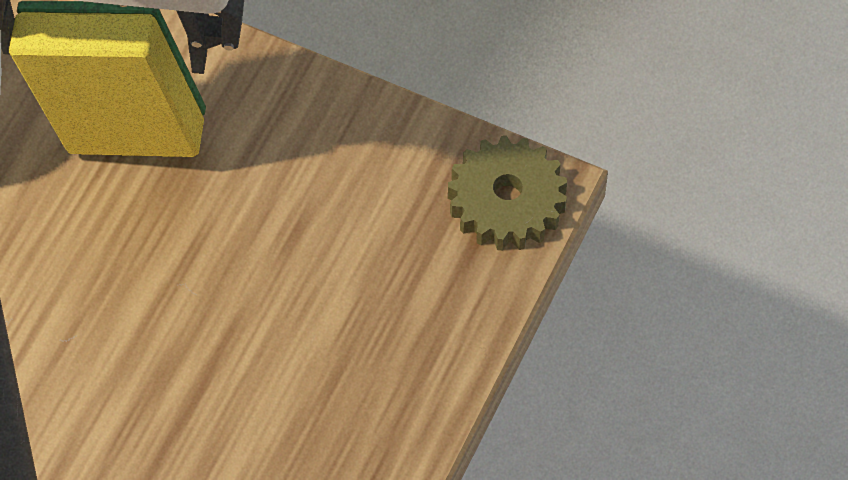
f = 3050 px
Query: Let me know the depth of the gear at <499, 212>. I need it in m.
Result: 1.50 metres
Query: How far into the scene is the sponge at <108, 78>, counting from the camera (m)?
Result: 1.44 metres
Query: Which one is more distant from the lens: the spot at <131, 51> or the spot at <488, 113>?
Result: the spot at <488, 113>
